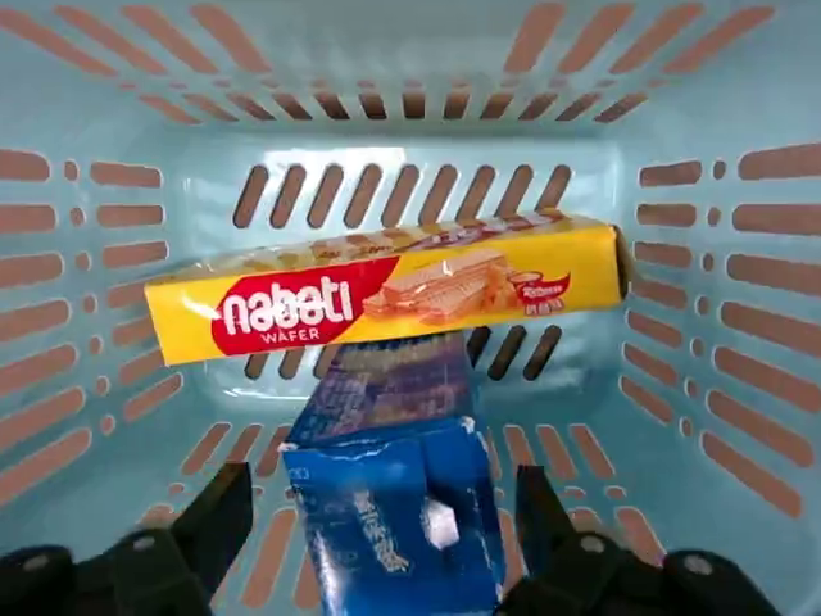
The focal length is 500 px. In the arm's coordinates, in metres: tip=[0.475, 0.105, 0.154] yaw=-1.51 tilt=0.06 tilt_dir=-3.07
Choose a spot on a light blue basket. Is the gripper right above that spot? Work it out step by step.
Light blue basket: at (719, 193)
Spot straight below the gripper: (386, 476)
Offset right in the picture: about 0.134 m
Offset up in the picture: about 0.090 m
Picture right, in the arm's axes = (cos(yaw), sin(yaw)) = (cos(-1.51), sin(-1.51)) = (0.061, -0.998)
Picture up, in the arm's axes = (-sin(yaw), cos(yaw)) = (0.998, 0.061)
Move = offset right * picture right + offset up * picture up = 0.134 * (0.061, -0.998) + 0.090 * (0.998, 0.061) = (0.098, -0.128) m
Target = tip + move = (0.475, 0.105) + (0.098, -0.128) = (0.573, -0.023) m
Length of the move = sqrt(0.098^2 + (-0.128)^2) = 0.161 m
Lined up (within 0.02 m)? 0.161 >= 0.02, so no
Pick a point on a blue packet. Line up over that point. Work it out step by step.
Blue packet: at (398, 526)
Spot straight below the gripper: (386, 476)
Offset right in the picture: about 0.005 m
Offset up in the picture: about -0.003 m
Picture right, in the arm's axes = (cos(yaw), sin(yaw)) = (cos(-1.51), sin(-1.51)) = (0.061, -0.998)
Picture up, in the arm's axes = (-sin(yaw), cos(yaw)) = (0.998, 0.061)
Move = offset right * picture right + offset up * picture up = 0.005 * (0.061, -0.998) + (-0.003) * (0.998, 0.061) = (-0.003, -0.005) m
Target = tip + move = (0.475, 0.105) + (-0.003, -0.005) = (0.472, 0.100) m
Length of the move = sqrt((-0.003)^2 + (-0.005)^2) = 0.006 m
Lined up before the move (within 0.02 m)? 0.006 < 0.02, so yes
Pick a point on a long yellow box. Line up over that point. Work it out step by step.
Long yellow box: at (385, 294)
Spot straight below the gripper: (386, 476)
Offset right in the picture: about -0.004 m
Offset up in the picture: about 0.049 m
Picture right, in the arm's axes = (cos(yaw), sin(yaw)) = (cos(-1.51), sin(-1.51)) = (0.061, -0.998)
Picture up, in the arm's axes = (-sin(yaw), cos(yaw)) = (0.998, 0.061)
Move = offset right * picture right + offset up * picture up = -0.004 * (0.061, -0.998) + 0.049 * (0.998, 0.061) = (0.049, 0.007) m
Target = tip + move = (0.475, 0.105) + (0.049, 0.007) = (0.524, 0.112) m
Length of the move = sqrt(0.049^2 + 0.007^2) = 0.049 m
Lined up before the move (within 0.02 m)? 0.049 >= 0.02, so no
